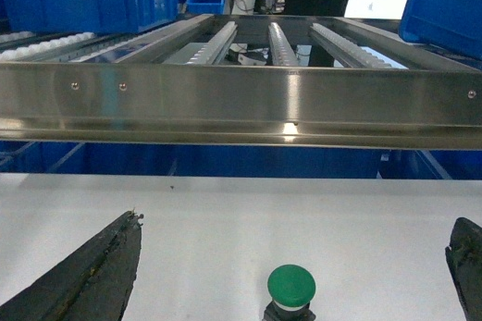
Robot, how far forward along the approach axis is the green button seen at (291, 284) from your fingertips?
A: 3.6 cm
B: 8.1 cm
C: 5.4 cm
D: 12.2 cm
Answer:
D
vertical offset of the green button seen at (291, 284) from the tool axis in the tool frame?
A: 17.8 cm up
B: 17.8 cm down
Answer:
B
